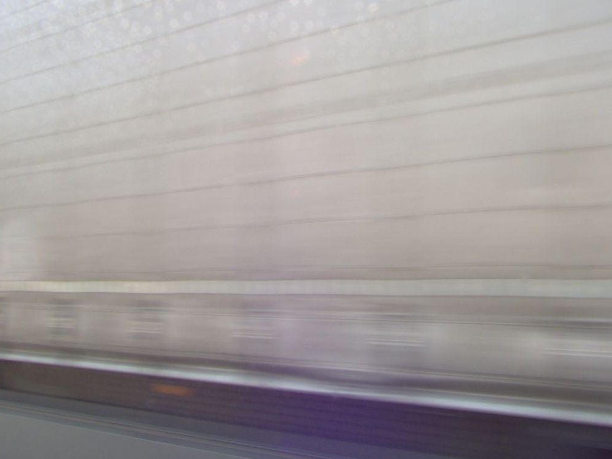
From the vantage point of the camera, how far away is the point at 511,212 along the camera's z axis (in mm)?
1792

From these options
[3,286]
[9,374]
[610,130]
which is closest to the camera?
[610,130]

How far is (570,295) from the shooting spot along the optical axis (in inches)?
68.7

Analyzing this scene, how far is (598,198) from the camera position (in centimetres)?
169

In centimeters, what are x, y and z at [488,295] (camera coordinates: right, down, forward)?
(54, 19, 176)

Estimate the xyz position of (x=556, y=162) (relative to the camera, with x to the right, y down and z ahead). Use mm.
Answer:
(721, -182, 1772)

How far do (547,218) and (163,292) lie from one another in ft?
4.74

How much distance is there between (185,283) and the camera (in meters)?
2.37

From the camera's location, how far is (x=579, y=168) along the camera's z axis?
5.67 ft

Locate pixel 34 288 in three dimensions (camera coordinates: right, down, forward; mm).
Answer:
(-1332, 283, 2877)

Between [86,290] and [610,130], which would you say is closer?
[610,130]

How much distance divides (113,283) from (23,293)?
0.73 meters

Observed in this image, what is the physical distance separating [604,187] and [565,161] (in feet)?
0.42

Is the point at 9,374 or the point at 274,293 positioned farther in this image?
the point at 9,374

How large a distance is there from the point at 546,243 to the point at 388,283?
49cm

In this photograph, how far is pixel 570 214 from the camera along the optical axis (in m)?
1.73

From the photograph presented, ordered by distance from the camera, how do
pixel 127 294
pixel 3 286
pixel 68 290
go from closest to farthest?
pixel 127 294, pixel 68 290, pixel 3 286

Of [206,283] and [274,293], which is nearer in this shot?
[274,293]

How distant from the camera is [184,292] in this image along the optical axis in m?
2.32

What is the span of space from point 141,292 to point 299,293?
773 millimetres

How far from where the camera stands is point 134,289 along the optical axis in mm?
2468

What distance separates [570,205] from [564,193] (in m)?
0.04

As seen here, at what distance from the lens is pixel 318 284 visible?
2050 mm
